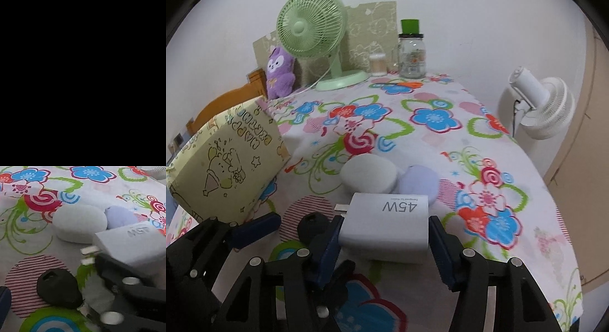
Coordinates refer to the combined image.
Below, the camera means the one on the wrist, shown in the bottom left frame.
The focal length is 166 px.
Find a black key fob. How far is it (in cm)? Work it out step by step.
Position in the image: (58, 291)
Opposite edges: (36, 284), (80, 290)
Span in pixels = sqrt((80 - 36)^2 + (290 - 284)^2) = 44 px
Physical span ≈ 3.4 cm
Depth = focal length * physical span / span in pixels = 166 * 3.4 / 44 = 12.8 cm
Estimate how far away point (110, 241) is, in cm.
12.1
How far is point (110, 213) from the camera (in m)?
0.18
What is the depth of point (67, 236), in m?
0.15
